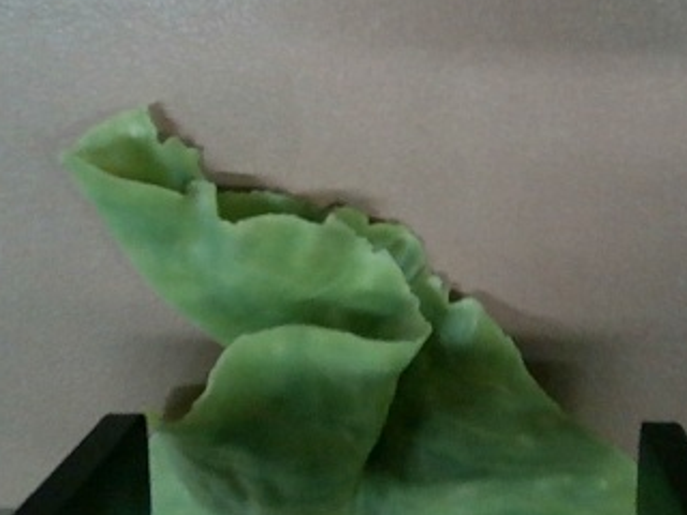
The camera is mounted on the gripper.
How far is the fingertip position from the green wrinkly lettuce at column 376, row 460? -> 0.8 centimeters.
